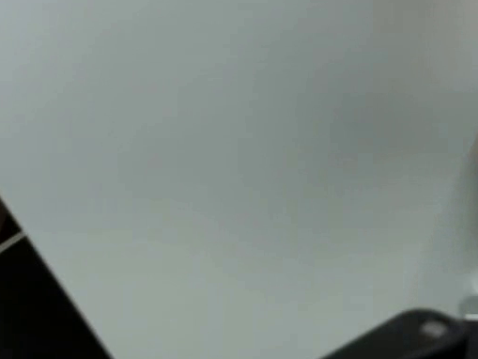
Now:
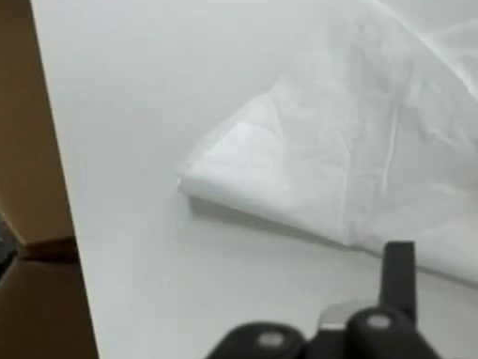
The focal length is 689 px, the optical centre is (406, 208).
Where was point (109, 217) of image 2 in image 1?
out of view
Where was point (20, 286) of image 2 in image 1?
out of view
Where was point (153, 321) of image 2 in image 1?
[18, 132]
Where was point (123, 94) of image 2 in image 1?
out of view
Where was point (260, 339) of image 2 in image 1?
on the gripper
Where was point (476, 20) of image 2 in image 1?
out of view
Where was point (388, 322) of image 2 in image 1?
on the gripper
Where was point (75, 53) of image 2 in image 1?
out of view
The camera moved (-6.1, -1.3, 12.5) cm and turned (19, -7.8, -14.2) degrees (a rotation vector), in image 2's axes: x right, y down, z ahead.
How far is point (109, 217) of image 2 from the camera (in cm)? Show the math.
Same point in image 1: out of view, so can't triangulate
Depth by eye ~ 45.7 cm
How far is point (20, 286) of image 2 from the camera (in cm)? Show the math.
Same point in image 1: out of view, so can't triangulate
Depth by eye ~ 91.2 cm
